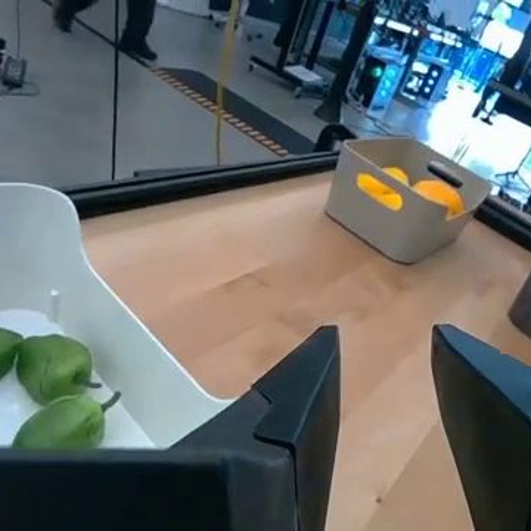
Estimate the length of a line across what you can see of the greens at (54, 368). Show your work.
Physical span ≈ 3.6 cm
Edges: (16, 373), (91, 364)
Span in pixels = √((91 - 16)² + (373 - 364)²) = 76 px
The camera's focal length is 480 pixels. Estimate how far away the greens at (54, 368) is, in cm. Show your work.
Depth = focal length · physical span / span in pixels = 480 · 3.6 / 76 = 22.7 cm
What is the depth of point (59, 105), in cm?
236.9
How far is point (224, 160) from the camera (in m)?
2.519
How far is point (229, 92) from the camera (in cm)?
352.7
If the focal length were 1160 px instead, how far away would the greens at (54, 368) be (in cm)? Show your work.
Depth = focal length · physical span / span in pixels = 1160 · 3.6 / 76 = 54.9 cm
